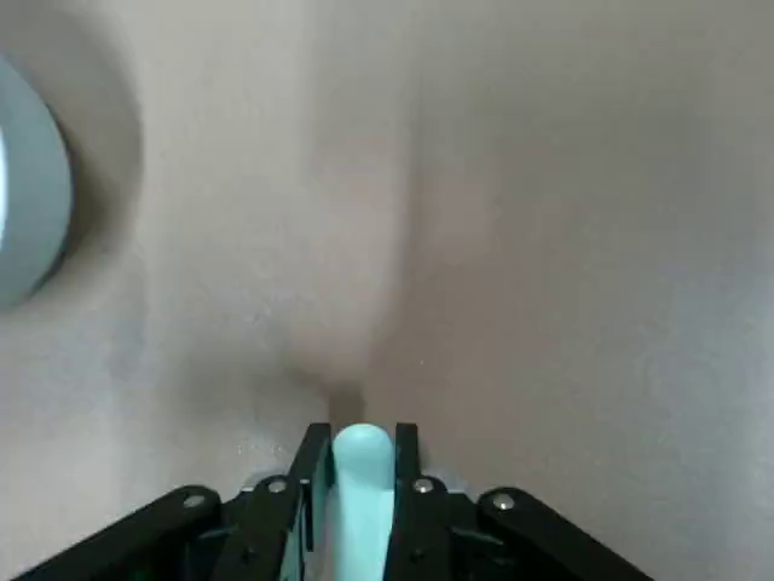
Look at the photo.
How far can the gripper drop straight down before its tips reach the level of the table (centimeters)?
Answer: around 1.6 cm
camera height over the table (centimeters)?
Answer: around 16.6 cm
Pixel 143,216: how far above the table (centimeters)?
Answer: around 0.0 cm
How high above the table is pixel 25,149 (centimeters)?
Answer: around 3.1 cm
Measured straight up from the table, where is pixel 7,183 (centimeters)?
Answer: around 4.0 cm
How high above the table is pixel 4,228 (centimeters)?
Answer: around 4.0 cm
